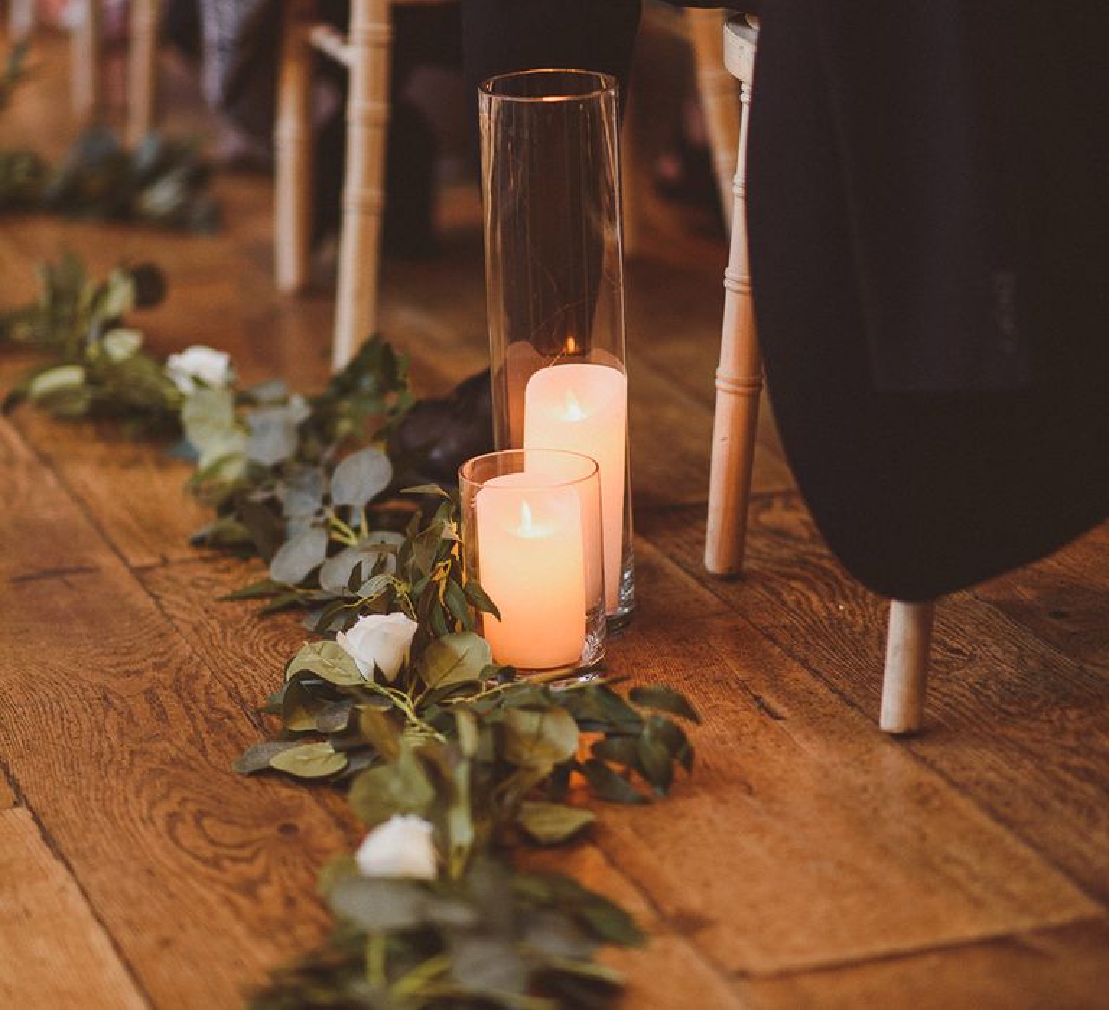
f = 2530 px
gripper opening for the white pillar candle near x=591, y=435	0.07 metres
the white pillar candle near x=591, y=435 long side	0.18 metres
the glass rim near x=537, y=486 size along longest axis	0.10 metres
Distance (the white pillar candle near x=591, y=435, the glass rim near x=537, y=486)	0.12 metres
